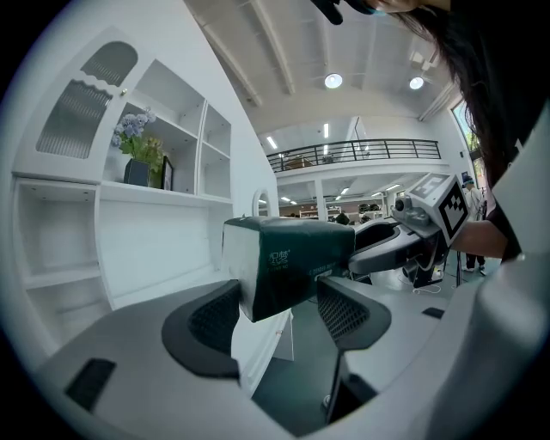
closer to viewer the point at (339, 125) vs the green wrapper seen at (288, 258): The green wrapper seen at (288, 258).
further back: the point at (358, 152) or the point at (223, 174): The point at (358, 152).
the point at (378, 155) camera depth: 12.0 feet.
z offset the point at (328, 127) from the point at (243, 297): 14.9 feet.
